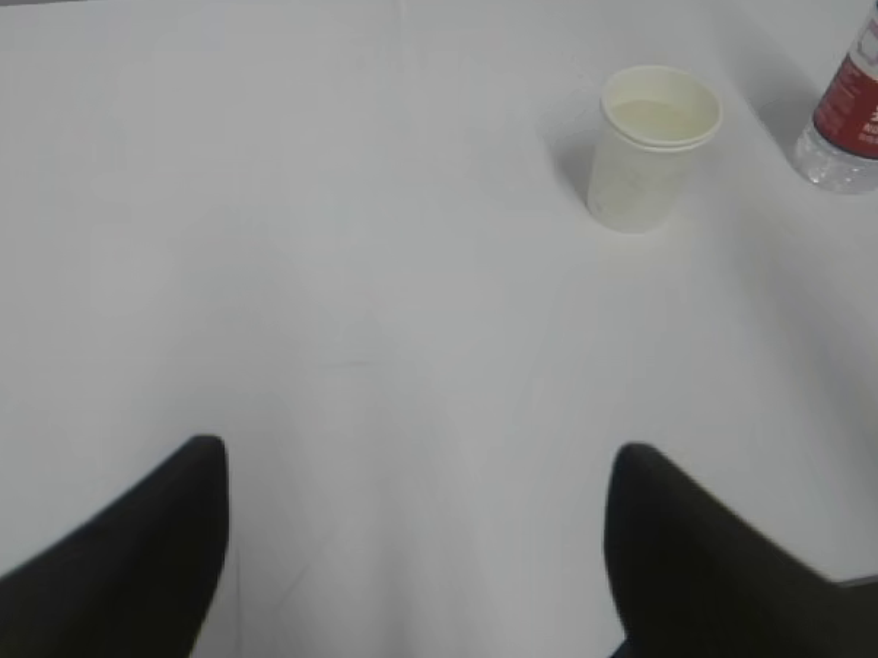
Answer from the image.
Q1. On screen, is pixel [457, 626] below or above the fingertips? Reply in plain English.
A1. In the image, pixel [457, 626] is below the fingertips.

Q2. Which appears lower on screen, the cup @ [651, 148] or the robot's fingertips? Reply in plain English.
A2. In the photo, the robot's fingertips appear lower than the cup @ [651, 148].

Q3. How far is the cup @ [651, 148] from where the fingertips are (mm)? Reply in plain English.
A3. The cup @ [651, 148] lies roughly 312 mm from the fingertips.

